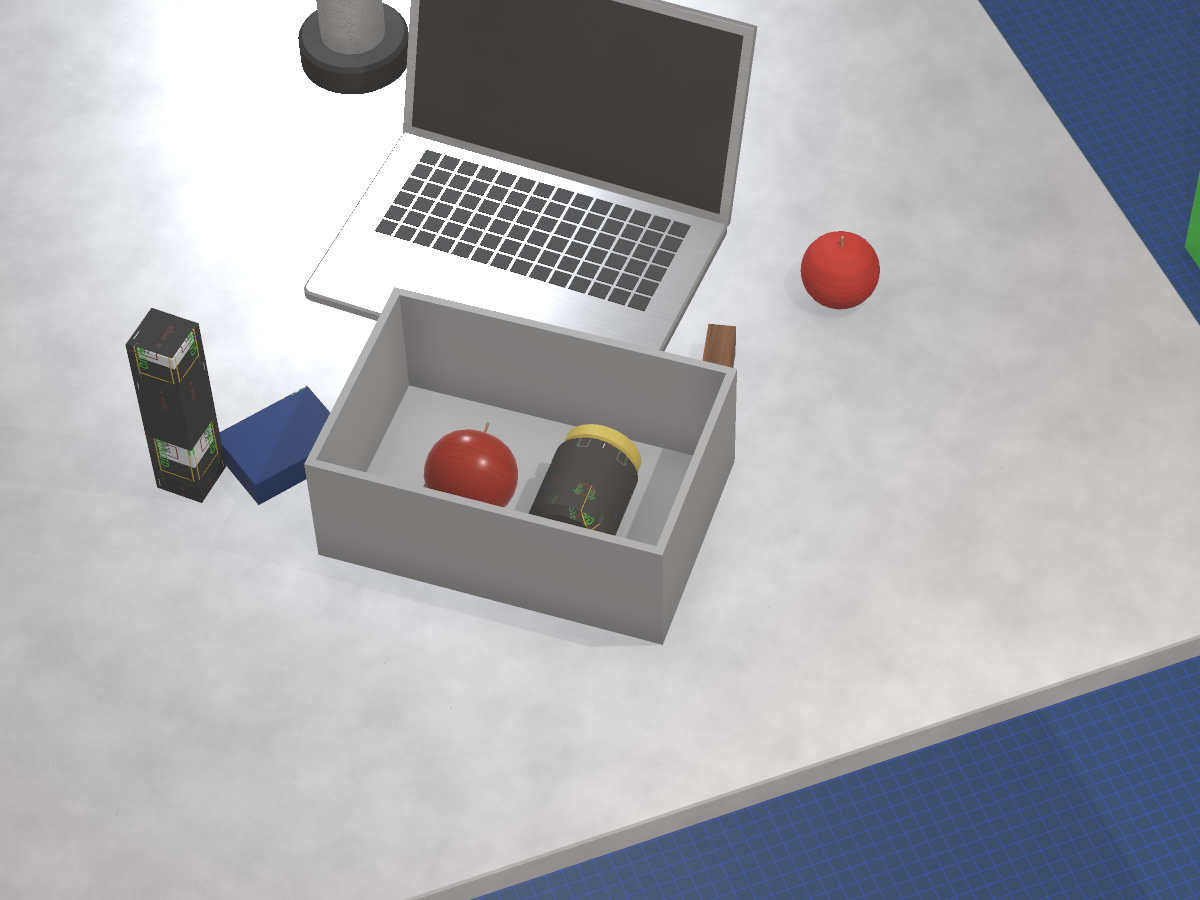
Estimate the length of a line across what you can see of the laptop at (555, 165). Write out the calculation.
Actual size: about 32.7 cm
Endpoints: (396, 143), (734, 190)
Size in pixels = sqrt((734 - 396)^2 + (190 - 143)^2) = 341 px
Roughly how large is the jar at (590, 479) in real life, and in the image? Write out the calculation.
Actual size: about 7.1 cm
Endpoints: (551, 463), (631, 496)
Size in pixels = sqrt((631 - 551)^2 + (496 - 463)^2) = 87 px
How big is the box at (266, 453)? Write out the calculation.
Actual size: about 9.0 cm
Endpoints: (232, 472), (325, 421)
Size in pixels = sqrt((325 - 232)^2 + (472 - 421)^2) = 106 px
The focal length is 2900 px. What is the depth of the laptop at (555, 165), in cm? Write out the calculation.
Depth = focal length * actual size / size in pixels = 2900 * 32.7 / 341 = 278.1 cm
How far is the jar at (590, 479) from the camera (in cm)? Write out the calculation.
Depth = focal length * actual size / size in pixels = 2900 * 7.1 / 87 = 236.7 cm
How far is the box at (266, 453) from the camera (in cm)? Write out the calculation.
Depth = focal length * actual size / size in pixels = 2900 * 9.0 / 106 = 246.2 cm
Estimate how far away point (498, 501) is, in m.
2.338
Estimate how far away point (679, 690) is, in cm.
231.3
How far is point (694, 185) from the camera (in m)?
2.608
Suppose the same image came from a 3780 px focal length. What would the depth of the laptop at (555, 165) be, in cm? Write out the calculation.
Depth = focal length * actual size / size in pixels = 3780 * 32.7 / 341 = 362.5 cm
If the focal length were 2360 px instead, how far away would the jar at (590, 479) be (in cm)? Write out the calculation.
Depth = focal length * actual size / size in pixels = 2360 * 7.1 / 87 = 192.6 cm
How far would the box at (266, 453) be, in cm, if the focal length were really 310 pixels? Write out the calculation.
Depth = focal length * actual size / size in pixels = 310 * 9.0 / 106 = 26.3 cm
